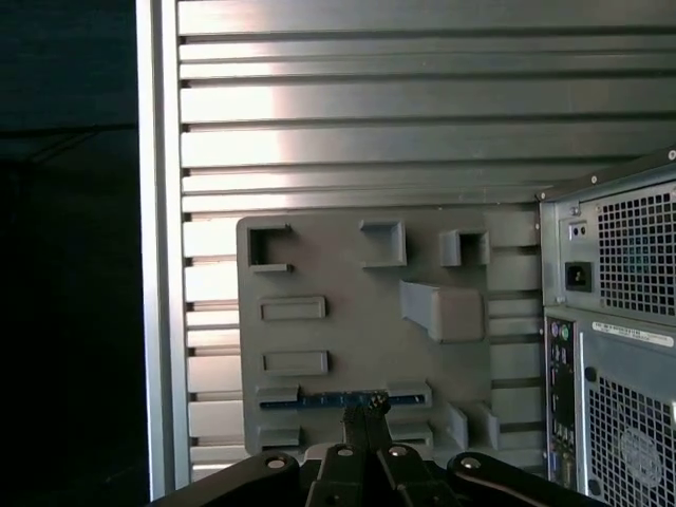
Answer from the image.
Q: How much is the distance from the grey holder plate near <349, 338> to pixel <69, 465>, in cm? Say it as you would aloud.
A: One hundred twenty centimetres.
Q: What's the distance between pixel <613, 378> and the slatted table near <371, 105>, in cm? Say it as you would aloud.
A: Twenty-eight centimetres.
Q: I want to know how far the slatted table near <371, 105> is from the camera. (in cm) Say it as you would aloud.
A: Thirty-seven centimetres.
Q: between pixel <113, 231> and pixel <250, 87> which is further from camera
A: Pixel <113, 231>.
